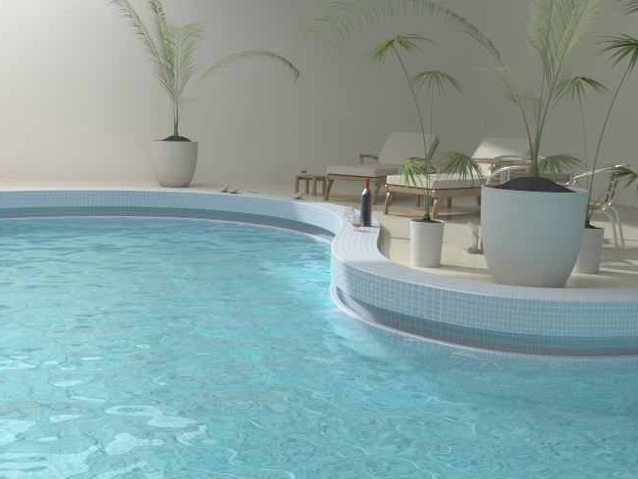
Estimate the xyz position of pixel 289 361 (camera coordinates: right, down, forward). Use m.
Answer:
(-0.16, 0.66, 4.72)

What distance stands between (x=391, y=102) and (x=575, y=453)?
11.0m

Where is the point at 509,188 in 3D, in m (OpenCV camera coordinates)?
(1.21, -0.33, 5.56)

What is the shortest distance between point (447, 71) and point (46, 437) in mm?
11937

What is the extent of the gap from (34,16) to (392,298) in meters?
8.85

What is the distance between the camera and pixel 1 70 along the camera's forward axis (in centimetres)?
1210

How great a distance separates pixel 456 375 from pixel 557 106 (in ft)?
29.4

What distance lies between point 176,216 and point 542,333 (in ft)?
21.6

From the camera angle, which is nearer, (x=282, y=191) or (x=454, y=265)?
(x=454, y=265)

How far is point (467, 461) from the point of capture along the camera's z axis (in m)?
3.45

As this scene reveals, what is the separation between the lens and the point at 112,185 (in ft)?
39.5

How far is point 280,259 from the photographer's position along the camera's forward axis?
7947 millimetres

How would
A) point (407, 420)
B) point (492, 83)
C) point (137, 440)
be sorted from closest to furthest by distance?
point (137, 440), point (407, 420), point (492, 83)

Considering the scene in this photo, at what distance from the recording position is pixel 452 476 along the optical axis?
3.31 meters

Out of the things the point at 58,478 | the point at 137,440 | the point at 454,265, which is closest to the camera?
the point at 58,478

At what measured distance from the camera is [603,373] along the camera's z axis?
474cm

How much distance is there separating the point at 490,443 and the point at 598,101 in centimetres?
914

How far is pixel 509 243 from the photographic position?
5436mm

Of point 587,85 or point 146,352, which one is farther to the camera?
point 587,85

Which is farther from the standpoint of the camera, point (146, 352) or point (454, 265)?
point (454, 265)

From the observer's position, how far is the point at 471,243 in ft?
24.9

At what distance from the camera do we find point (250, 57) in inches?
523

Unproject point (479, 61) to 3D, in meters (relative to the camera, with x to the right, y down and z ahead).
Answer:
(2.68, -2.99, 14.57)
